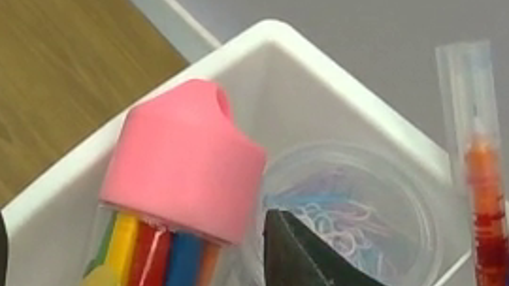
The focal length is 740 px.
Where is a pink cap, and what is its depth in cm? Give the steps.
Location: (185, 170)
Edges: (170, 222), (215, 84)
Size in pixels = sqrt((215 - 170)**2 + (222 - 84)**2) = 145 px
Physical size ~ 4.1 cm
Depth = focal length * physical size / size in pixels = 740 * 4.1 / 145 = 20.9 cm
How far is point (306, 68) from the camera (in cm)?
24.2
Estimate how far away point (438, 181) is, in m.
0.218
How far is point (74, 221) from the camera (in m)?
0.225
